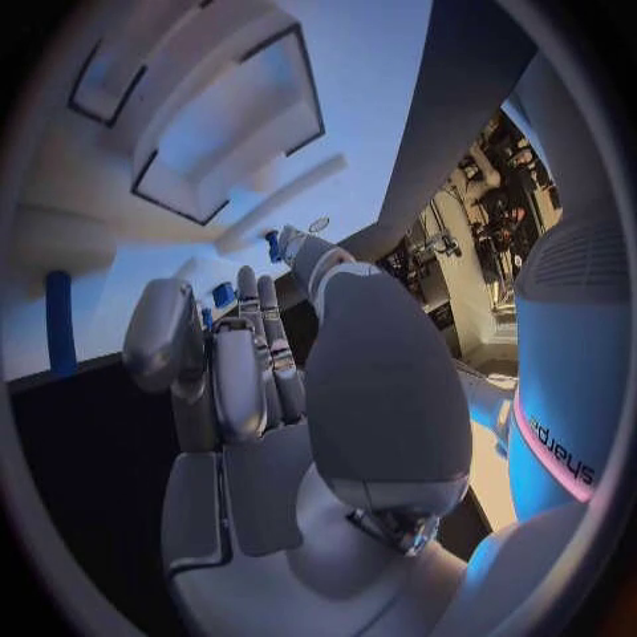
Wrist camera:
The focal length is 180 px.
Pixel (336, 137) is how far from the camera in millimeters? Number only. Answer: 84
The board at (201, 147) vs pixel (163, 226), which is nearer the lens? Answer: board at (201, 147)
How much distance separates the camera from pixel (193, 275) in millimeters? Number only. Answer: 136
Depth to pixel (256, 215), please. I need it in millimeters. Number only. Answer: 116
